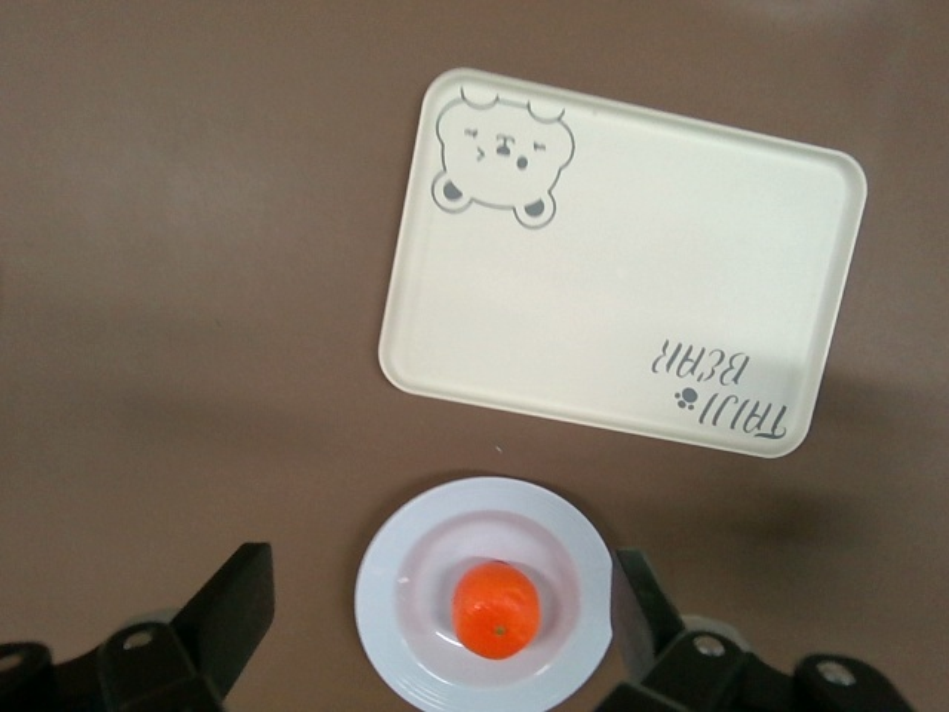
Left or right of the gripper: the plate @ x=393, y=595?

Left

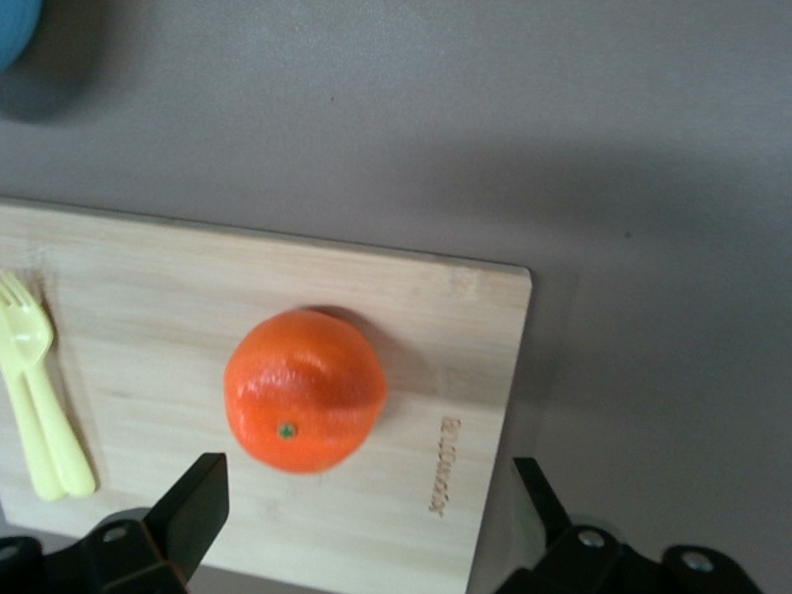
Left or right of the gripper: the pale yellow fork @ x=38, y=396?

Left

